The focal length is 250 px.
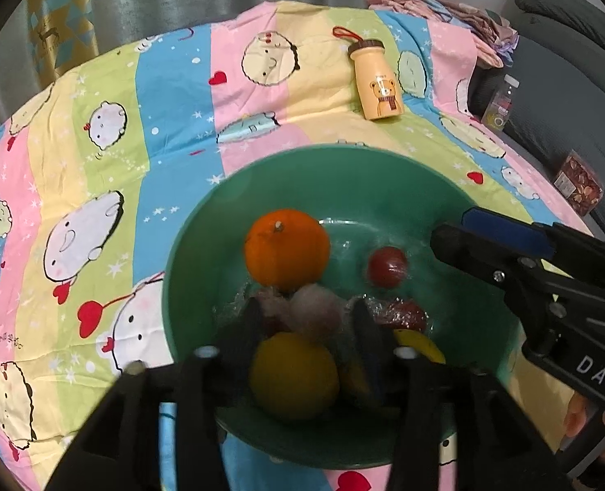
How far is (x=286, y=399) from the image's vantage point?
112 mm

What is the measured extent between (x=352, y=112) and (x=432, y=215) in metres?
0.297

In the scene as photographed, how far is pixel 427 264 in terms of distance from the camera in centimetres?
18.9

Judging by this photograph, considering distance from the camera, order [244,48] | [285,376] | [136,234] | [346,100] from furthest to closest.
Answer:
[346,100], [244,48], [136,234], [285,376]

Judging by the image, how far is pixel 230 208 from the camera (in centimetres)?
17.3

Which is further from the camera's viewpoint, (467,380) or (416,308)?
(416,308)

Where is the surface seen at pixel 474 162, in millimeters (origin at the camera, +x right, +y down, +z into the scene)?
(271, -132, 313)

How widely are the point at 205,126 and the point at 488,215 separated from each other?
1.253ft

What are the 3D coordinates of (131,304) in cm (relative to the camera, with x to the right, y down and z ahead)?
(-15.7, 5.4, 18.7)

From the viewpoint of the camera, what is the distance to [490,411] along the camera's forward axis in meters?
0.044

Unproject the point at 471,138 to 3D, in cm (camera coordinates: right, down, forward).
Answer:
(32.7, -20.7, 37.3)

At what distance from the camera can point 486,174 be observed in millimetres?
290

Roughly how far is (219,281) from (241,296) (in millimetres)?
20

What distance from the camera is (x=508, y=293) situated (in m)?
0.069

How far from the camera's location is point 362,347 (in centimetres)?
8.0

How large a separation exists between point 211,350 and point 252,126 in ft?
1.231

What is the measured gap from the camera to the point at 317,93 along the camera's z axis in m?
0.362

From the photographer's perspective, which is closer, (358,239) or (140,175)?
(358,239)

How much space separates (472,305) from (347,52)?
0.416 metres

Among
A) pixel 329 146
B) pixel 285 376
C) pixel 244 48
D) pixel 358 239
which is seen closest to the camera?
pixel 285 376

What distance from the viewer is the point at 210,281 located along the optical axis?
0.161 metres

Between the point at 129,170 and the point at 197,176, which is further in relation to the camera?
the point at 129,170

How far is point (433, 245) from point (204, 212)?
0.136 m
